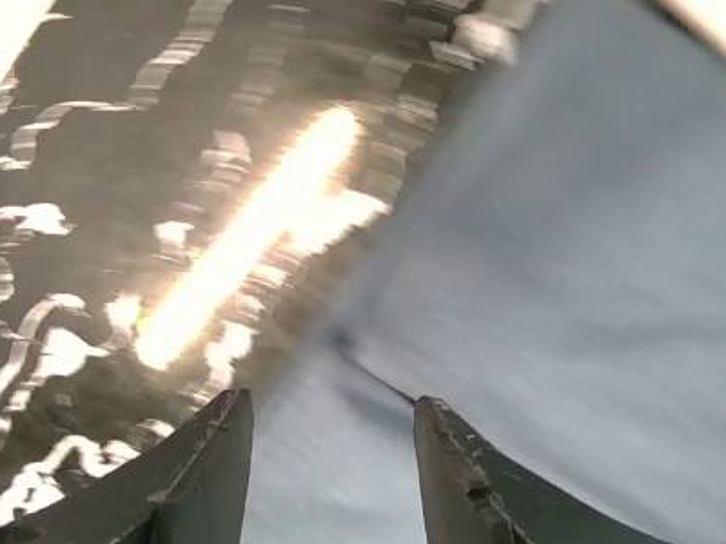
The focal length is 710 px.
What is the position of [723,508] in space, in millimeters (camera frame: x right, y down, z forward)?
(116, 76, 224)

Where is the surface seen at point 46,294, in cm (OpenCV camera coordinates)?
(-11.0, 0.8, 24.2)

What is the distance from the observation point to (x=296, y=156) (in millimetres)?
220

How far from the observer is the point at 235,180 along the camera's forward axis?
225 millimetres

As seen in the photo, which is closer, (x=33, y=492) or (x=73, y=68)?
(x=73, y=68)

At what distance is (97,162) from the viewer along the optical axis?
0.753ft

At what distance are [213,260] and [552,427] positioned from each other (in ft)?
0.402

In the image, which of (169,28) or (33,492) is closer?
(169,28)

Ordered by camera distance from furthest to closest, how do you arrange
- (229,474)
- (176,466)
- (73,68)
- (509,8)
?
(73,68), (509,8), (229,474), (176,466)

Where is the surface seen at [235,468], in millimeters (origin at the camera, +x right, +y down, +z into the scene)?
(-24, 38, 132)

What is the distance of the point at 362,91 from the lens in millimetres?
214

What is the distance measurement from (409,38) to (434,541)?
14.2cm

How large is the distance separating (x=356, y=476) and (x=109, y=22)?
0.546 feet

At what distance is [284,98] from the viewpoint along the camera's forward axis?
21.7 cm

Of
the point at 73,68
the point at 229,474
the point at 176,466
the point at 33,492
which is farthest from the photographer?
the point at 33,492

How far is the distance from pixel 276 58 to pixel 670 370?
0.153 metres

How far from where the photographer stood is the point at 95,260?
0.237 meters

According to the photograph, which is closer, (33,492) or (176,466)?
(176,466)

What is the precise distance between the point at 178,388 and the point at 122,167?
3.02 inches

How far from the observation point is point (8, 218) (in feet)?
0.782

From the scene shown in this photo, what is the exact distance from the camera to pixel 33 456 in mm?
257

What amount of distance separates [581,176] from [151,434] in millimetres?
168

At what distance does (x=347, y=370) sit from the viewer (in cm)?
23.3
